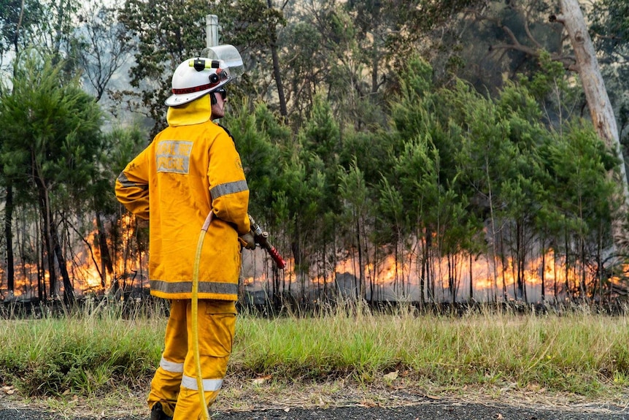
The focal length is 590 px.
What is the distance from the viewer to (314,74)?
2228cm

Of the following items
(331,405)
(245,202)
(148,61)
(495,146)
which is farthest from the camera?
(148,61)

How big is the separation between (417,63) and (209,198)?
32.3 ft

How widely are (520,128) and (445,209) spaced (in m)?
2.42

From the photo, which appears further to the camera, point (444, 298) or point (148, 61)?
point (148, 61)

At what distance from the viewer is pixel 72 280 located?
28.1 feet

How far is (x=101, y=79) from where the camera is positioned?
20.3 metres

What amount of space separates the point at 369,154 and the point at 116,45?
13429 millimetres

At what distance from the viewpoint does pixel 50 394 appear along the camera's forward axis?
3973 millimetres

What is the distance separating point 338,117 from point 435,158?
733 cm

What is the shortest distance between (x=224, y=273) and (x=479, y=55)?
66.2ft

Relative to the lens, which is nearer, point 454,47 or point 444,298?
point 444,298

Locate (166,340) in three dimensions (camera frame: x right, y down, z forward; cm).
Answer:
(-79, 70, 313)

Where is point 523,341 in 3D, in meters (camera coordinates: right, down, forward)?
(1.62, 1.02, 4.57)

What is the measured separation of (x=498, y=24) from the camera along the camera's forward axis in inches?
693

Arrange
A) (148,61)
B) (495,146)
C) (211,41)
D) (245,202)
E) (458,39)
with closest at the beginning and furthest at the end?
(245,202) < (211,41) < (495,146) < (148,61) < (458,39)

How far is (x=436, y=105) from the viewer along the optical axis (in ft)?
38.7

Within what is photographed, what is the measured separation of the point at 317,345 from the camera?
4.36m

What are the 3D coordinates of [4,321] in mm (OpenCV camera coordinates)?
(-2823, 1011, 5363)

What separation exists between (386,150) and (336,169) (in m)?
0.97

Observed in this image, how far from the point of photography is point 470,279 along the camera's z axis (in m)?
8.61

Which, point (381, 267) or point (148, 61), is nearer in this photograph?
point (381, 267)

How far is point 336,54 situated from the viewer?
727 inches
